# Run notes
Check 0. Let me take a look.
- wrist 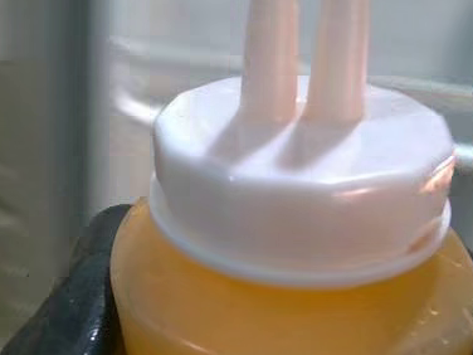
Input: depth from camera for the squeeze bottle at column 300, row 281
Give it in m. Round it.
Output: I'd estimate 0.06 metres.
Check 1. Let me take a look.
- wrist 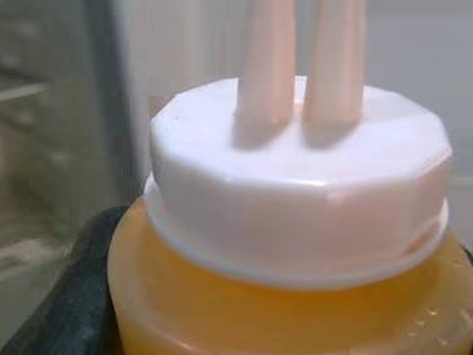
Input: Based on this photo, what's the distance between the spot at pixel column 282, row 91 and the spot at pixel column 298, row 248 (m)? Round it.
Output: Straight line: 0.02 metres.
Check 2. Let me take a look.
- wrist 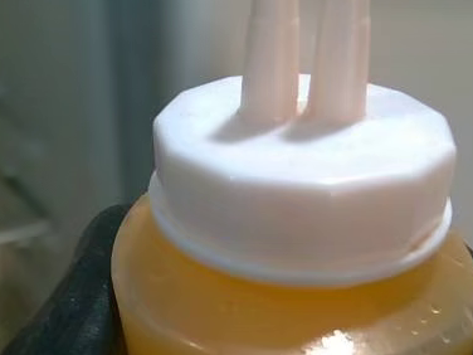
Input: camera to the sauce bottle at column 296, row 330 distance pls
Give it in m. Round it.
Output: Maybe 0.05 metres.
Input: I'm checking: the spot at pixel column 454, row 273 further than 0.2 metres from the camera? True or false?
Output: False.
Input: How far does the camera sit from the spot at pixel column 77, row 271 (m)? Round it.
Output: 0.07 metres.
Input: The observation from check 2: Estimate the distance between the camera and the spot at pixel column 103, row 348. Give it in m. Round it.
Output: I'd say 0.06 metres.
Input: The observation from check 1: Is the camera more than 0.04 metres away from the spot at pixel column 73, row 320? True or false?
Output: True.
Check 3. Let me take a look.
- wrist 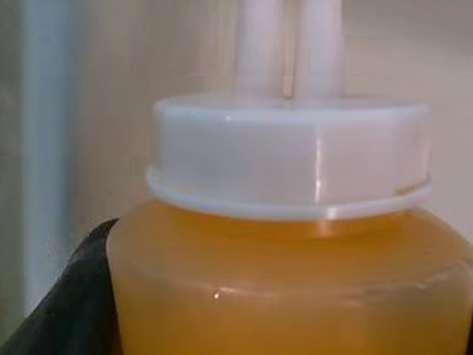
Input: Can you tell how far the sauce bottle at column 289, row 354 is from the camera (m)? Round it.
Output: Estimated at 0.05 metres.
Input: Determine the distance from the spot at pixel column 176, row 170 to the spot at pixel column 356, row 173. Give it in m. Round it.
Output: About 0.02 metres, straight-line.
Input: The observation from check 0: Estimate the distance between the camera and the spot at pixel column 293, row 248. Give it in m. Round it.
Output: Around 0.05 metres.
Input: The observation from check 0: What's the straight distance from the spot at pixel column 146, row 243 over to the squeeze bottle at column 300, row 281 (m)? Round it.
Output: Somewhere around 0.02 metres.
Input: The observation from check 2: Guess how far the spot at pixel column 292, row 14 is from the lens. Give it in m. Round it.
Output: It's 0.06 metres away.
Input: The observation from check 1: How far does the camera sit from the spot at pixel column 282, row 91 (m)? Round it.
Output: That's 0.06 metres.
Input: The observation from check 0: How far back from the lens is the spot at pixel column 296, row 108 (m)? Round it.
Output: It's roughly 0.06 metres from the lens.
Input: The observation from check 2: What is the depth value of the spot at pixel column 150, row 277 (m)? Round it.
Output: About 0.06 metres from the camera.
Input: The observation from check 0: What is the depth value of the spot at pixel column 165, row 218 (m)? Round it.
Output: Maybe 0.06 metres.
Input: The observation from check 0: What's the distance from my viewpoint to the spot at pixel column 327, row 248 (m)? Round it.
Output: 0.05 metres or so.
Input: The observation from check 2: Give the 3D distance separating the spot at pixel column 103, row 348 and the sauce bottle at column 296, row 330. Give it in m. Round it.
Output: approx 0.02 metres
